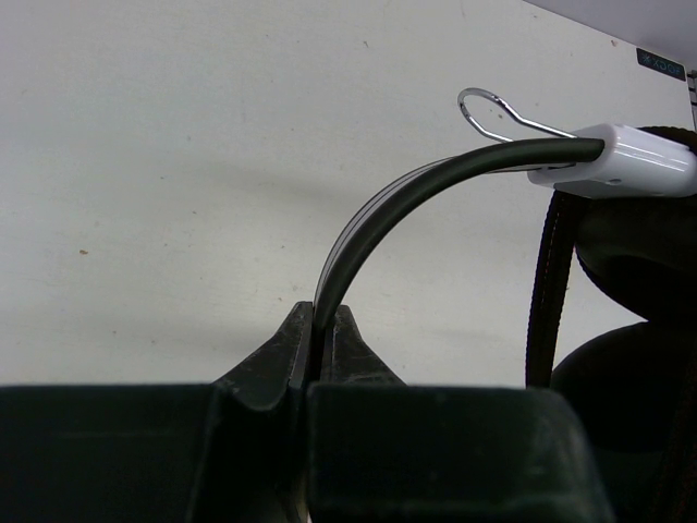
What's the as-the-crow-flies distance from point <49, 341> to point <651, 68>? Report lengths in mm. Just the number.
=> 939
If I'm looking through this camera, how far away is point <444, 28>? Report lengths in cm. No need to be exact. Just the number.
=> 59
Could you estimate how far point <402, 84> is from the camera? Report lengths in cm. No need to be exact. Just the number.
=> 55
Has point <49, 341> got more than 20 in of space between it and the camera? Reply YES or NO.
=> NO
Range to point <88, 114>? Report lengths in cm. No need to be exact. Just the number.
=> 42
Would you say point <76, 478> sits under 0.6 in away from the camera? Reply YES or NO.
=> NO
